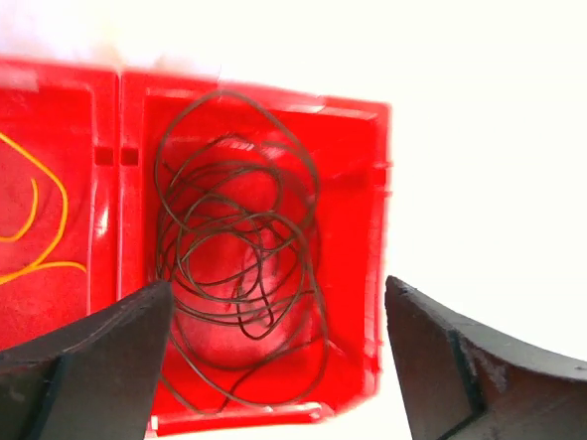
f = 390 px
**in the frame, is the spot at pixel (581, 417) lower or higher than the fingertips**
lower

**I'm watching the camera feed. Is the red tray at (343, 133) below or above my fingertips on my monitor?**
above

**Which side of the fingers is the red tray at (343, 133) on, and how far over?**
right: 32 millimeters

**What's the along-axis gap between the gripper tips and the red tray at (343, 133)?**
about 82 millimeters

